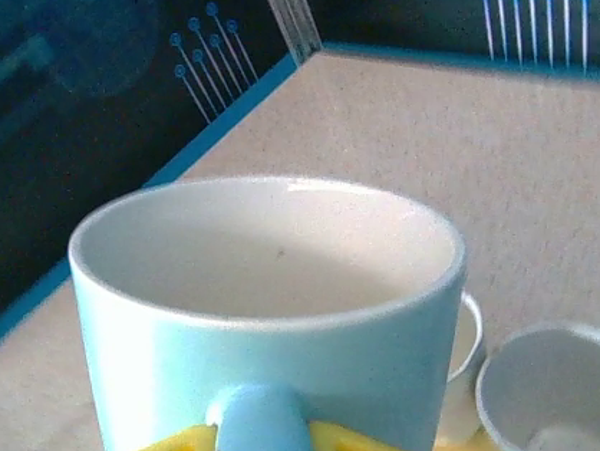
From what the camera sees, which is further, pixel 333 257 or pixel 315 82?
pixel 315 82

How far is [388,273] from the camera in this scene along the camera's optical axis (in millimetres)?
138

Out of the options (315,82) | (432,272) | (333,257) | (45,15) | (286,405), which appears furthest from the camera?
(315,82)

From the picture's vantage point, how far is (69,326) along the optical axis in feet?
2.083

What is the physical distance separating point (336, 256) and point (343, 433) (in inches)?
2.66

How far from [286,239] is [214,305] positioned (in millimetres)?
27

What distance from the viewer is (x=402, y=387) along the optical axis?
0.321ft

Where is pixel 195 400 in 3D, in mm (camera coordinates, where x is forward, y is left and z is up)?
(89, 17, -28)

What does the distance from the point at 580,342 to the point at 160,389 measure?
28.7cm

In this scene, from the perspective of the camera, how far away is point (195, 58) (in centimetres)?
81.2

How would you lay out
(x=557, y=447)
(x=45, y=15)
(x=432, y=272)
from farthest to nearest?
(x=45, y=15)
(x=557, y=447)
(x=432, y=272)

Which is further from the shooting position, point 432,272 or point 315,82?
point 315,82

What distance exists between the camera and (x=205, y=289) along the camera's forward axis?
15.1 cm

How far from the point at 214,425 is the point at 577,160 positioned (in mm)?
538

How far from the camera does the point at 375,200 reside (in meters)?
0.143

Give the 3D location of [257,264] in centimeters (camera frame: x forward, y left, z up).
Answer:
(15.5, 1.2, -1.1)

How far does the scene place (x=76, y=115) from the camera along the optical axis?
0.712 metres

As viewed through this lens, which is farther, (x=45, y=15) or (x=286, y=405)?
(x=45, y=15)

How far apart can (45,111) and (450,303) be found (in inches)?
27.25

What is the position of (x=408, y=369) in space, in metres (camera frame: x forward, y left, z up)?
(0.097, -0.018, -0.025)

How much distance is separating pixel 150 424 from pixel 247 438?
0.100 ft

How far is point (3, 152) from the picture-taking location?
661mm

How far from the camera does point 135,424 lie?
98 millimetres
